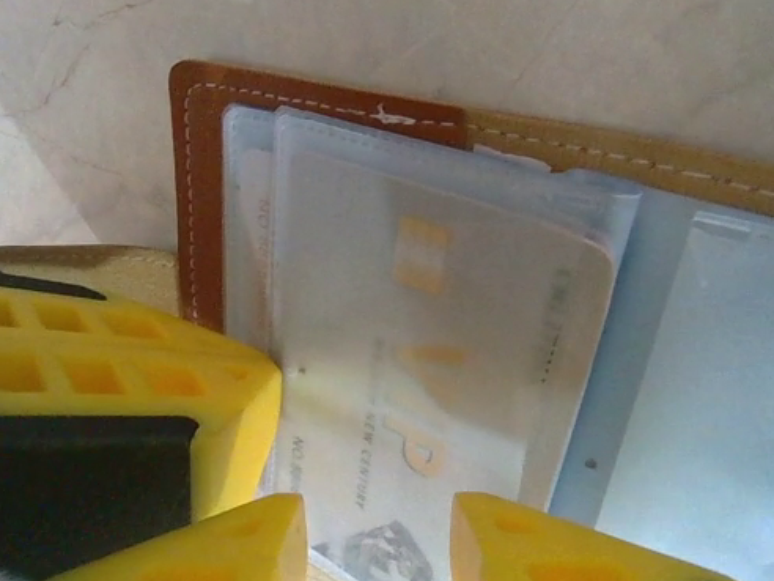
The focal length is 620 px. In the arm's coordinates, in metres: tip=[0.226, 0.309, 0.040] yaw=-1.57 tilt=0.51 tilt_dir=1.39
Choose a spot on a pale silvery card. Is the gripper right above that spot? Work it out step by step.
Pale silvery card: pixel (453, 339)
Where the gripper would land: (426, 459)
Offset right in the picture ≈ 0.004 m
Offset up in the picture ≈ 0.024 m
Picture right, in the arm's axes = (cos(yaw), sin(yaw)) = (cos(-1.57), sin(-1.57)) = (0.001, -1.000)
Picture up, in the arm's axes = (-sin(yaw), cos(yaw)) = (1.000, 0.001)
Move = offset right × picture right + offset up × picture up = 0.004 × (0.001, -1.000) + 0.024 × (1.000, 0.001) = (0.024, -0.004) m
Target = tip + move = (0.226, 0.309) + (0.024, -0.004) = (0.250, 0.305) m
Length of the move = √(0.024² + (-0.004)²) = 0.024 m
Lined up (within 0.02 m)? 0.024 ≥ 0.02, so no
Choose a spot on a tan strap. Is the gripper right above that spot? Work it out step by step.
Tan strap: pixel (77, 263)
Where the gripper would land: (426, 459)
Offset right in the picture ≈ -0.083 m
Offset up in the picture ≈ 0.024 m
Picture right, in the arm's axes = (cos(yaw), sin(yaw)) = (cos(-1.57), sin(-1.57)) = (0.001, -1.000)
Picture up, in the arm's axes = (-sin(yaw), cos(yaw)) = (1.000, 0.001)
Move = offset right × picture right + offset up × picture up = -0.083 × (0.001, -1.000) + 0.024 × (1.000, 0.001) = (0.024, 0.083) m
Target = tip + move = (0.226, 0.309) + (0.024, 0.083) = (0.250, 0.392) m
Length of the move = √(0.024² + 0.083²) = 0.086 m
Lined up (within 0.02 m)? 0.086 ≥ 0.02, so no
